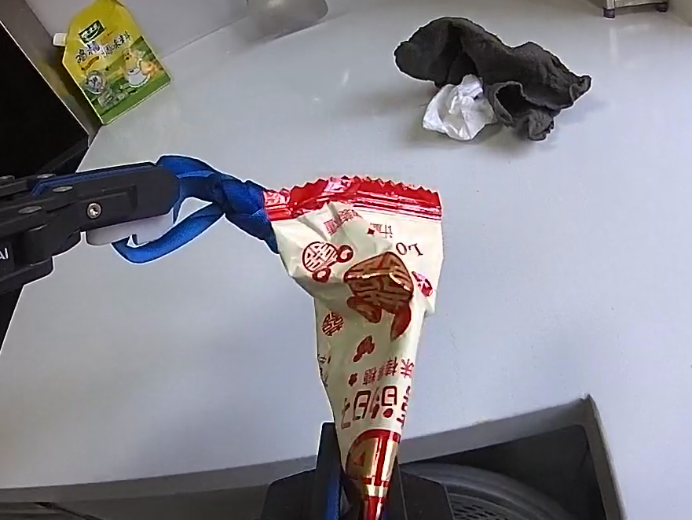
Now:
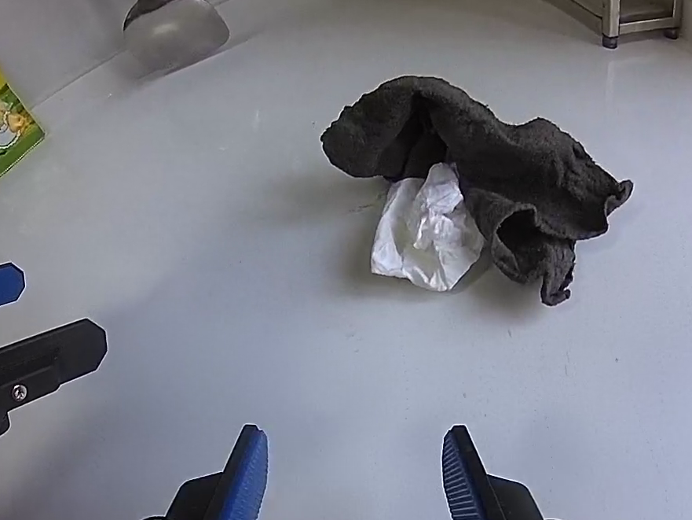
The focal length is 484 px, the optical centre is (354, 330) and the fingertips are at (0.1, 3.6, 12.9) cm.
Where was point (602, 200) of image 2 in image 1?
[571, 90]
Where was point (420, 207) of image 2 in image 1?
[454, 92]
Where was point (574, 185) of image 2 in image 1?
[555, 83]
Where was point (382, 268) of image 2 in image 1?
[429, 125]
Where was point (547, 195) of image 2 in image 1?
[536, 88]
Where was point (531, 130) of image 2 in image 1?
[523, 48]
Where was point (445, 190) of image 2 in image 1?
[470, 85]
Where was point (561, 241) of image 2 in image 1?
[541, 108]
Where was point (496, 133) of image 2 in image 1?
[499, 48]
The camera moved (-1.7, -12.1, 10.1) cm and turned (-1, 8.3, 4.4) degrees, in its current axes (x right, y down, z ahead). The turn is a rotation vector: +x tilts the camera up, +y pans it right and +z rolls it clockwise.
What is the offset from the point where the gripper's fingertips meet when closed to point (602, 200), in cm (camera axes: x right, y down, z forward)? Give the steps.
In image 1: (571, 90)
Lens distortion: too large to triangulate
Depth ≈ 19.2 cm
Right of the camera ≈ 11.2 cm
Down from the camera ≈ -5.8 cm
Offset = (right, down, depth) - fingertips = (11.2, -5.8, 19.2) - (0.1, 3.6, 12.9) = (11.1, -9.4, 6.3) cm
Between the fingers? no
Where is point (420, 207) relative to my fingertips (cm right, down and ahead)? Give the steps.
In image 1: (454, 92)
Lens distortion: too large to triangulate
Depth ≈ 20.7 cm
Right of the camera ≈ 2.9 cm
Down from the camera ≈ -5.4 cm
Offset = (right, down, depth) - fingertips = (2.9, -5.4, 20.7) - (0.1, 3.6, 12.9) = (2.8, -9.0, 7.8) cm
Between the fingers? no
